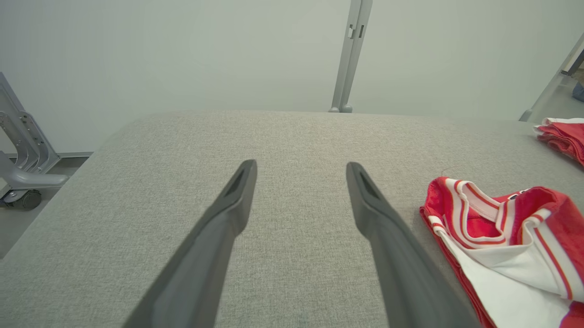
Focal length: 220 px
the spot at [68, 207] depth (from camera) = 25.3 centimeters
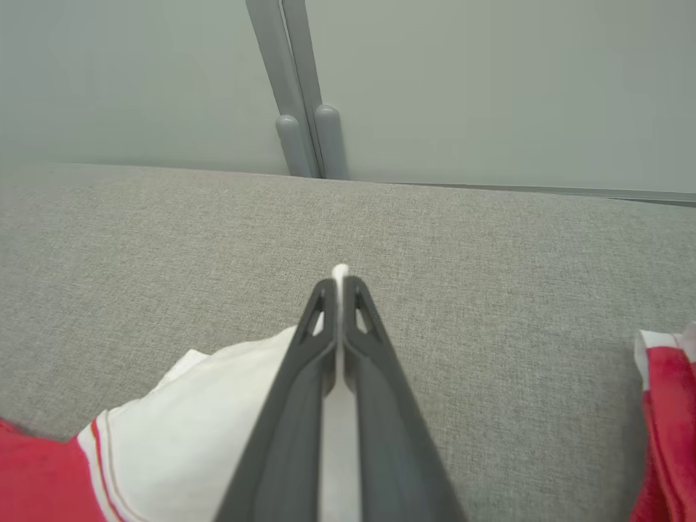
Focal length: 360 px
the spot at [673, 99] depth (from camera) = 43.7 centimeters
